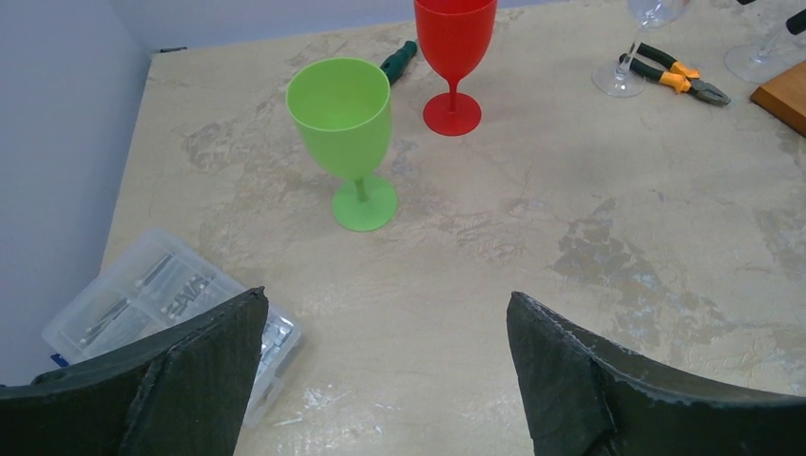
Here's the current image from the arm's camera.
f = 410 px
Input: Work out how far the gripper fingertips are from the green goblet at column 336, row 97.
Output: 268 millimetres
Input: Where is the red goblet at column 454, row 21 left-right relative to the gripper fingers, and how far?
Output: right 50 millimetres
Input: Going 100 millimetres along the direction the fingers point: short of the plastic box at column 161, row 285 still? Reply YES or NO.
Output: YES
Input: On which side, left or right, of the fingers is the plastic box?
Output: left
